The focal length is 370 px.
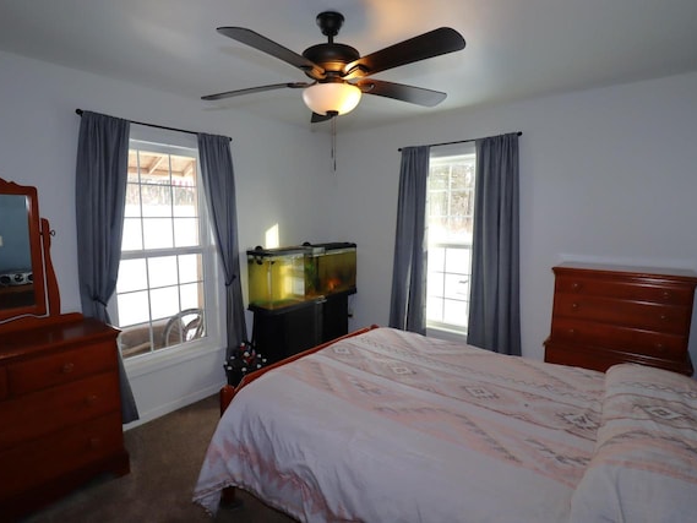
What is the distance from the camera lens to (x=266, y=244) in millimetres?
3554

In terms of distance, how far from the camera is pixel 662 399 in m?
1.44

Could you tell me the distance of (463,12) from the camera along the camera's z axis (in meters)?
1.70

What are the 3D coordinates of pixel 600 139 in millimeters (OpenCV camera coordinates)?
(1840, -894, 2735)

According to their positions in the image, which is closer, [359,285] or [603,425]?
[603,425]

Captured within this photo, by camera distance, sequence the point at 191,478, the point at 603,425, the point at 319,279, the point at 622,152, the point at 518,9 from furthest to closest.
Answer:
the point at 319,279, the point at 622,152, the point at 191,478, the point at 518,9, the point at 603,425

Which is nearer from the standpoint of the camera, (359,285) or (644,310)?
(644,310)

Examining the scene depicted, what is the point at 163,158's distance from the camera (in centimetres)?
282

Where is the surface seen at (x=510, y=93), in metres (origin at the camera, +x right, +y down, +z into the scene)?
(1.22, -1.27, 2.81)

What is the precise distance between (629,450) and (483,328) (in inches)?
84.3

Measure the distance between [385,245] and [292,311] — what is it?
124 cm

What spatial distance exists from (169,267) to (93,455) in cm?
138

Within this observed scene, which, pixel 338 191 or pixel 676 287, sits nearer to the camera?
pixel 676 287

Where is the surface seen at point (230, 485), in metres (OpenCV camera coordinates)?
(-0.55, 1.04, 1.68)

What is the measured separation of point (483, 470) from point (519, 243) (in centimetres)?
229

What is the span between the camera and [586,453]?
1266mm

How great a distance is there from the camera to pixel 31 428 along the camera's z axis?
5.79ft

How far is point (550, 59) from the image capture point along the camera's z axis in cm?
221

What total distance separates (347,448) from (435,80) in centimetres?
231

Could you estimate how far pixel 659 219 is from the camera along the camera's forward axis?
2.59 meters

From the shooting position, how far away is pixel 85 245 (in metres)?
2.34

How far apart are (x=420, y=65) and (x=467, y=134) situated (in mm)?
1205

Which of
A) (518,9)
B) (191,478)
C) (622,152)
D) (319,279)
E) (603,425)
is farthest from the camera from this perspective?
(319,279)
